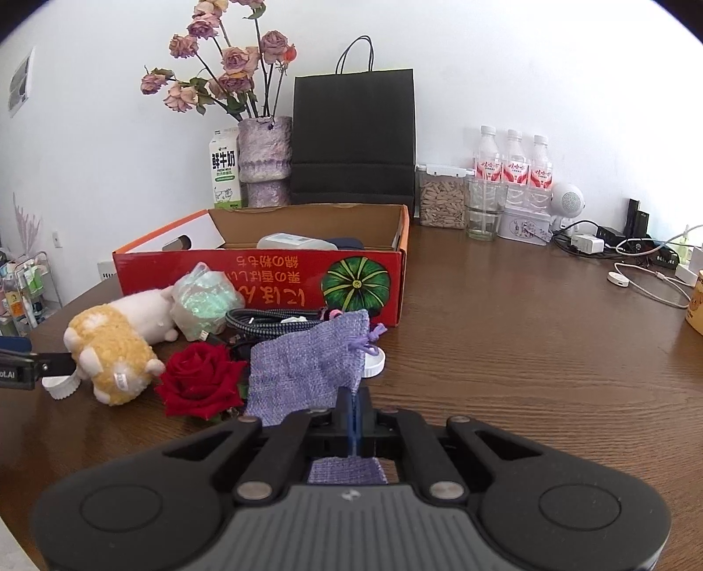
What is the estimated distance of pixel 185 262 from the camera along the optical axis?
0.934 feet

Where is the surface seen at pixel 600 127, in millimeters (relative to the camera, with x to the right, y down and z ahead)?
(577, -442, 494)

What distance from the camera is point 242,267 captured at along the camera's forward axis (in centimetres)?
27.9

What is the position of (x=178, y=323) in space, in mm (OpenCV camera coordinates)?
(-146, 5, 247)

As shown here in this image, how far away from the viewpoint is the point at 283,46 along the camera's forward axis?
446 mm

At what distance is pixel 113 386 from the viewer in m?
0.176

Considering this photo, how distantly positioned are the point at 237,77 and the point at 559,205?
702mm

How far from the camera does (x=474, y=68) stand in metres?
0.521

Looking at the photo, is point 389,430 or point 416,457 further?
point 389,430

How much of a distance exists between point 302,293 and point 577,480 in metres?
0.257

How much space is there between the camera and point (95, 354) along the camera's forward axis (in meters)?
0.170

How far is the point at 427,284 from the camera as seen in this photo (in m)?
0.376

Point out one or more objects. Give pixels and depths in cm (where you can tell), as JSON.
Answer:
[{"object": "purple drawstring pouch", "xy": [308, 365]}, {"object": "glass", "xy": [483, 215]}, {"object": "red cardboard box", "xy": [264, 272], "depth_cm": 27.9}, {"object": "white cap", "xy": [374, 363], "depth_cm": 23.1}, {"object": "jar", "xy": [442, 198], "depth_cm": 59.2}, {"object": "yellow-and-white plush toy", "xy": [114, 347], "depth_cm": 17.9}]

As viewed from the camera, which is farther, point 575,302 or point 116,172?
point 116,172

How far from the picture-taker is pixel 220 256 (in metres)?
0.276

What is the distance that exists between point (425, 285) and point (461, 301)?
0.053 m

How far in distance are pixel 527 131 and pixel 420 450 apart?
0.758 metres

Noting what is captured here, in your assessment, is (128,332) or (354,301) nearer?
(128,332)
